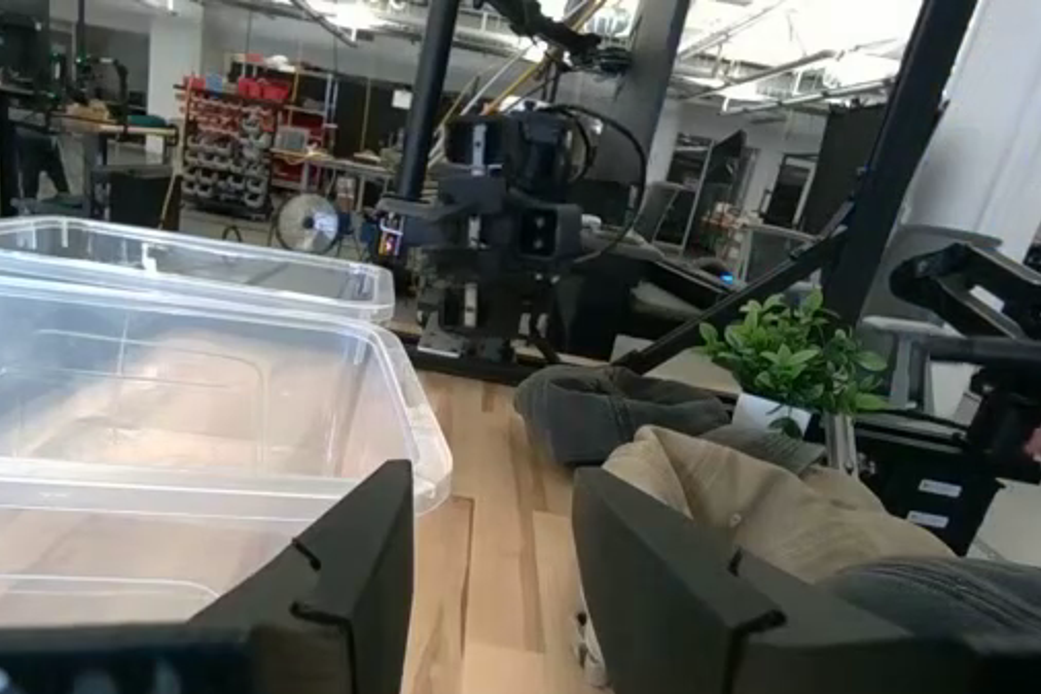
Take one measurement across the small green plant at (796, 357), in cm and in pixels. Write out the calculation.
Actual size ≈ 14.1 cm
Opposite edges: (745, 304), (852, 415)
Apparent size = sqrt((852 - 745)^2 + (415 - 304)^2) = 154 px
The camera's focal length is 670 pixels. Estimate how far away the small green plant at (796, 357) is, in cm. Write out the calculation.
Distance = focal length * actual size / apparent size = 670 * 14.1 / 154 = 61.3 cm
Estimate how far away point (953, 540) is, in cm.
76.7
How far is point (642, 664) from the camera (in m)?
0.081
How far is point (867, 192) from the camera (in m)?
0.653
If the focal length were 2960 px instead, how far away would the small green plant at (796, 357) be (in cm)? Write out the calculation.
Distance = focal length * actual size / apparent size = 2960 * 14.1 / 154 = 271.0 cm
